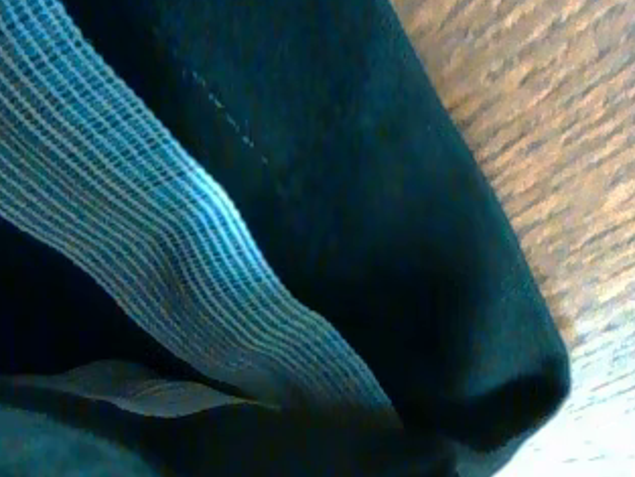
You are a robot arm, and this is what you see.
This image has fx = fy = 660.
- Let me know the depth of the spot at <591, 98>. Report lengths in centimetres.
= 6.2
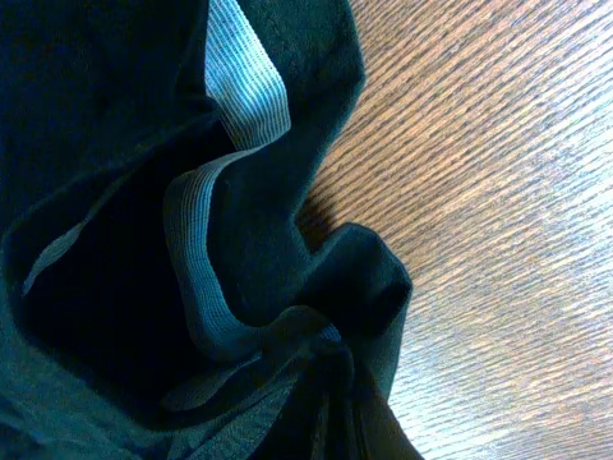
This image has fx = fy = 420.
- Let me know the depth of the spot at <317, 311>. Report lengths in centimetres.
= 12.9
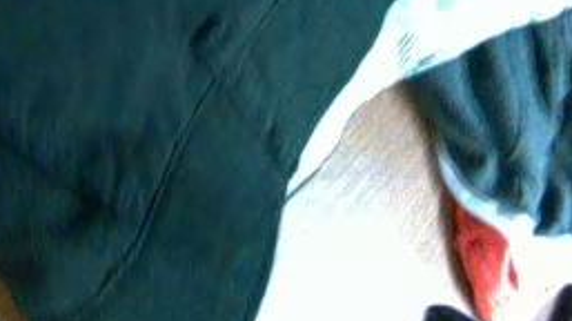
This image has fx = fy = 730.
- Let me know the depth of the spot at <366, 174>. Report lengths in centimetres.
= 26.9
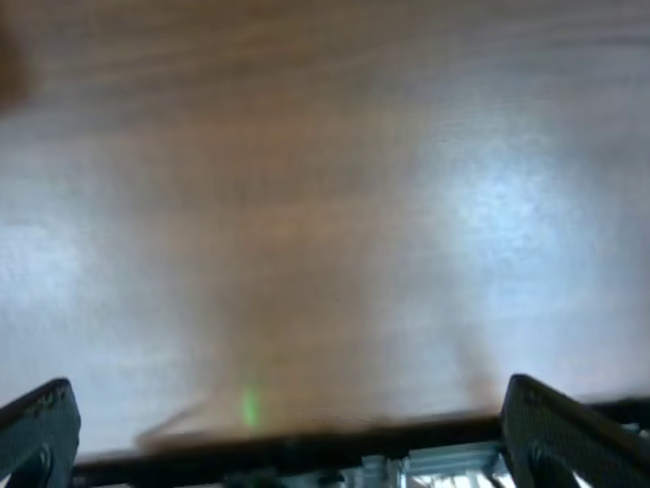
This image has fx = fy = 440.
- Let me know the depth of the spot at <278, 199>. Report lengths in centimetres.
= 22.1
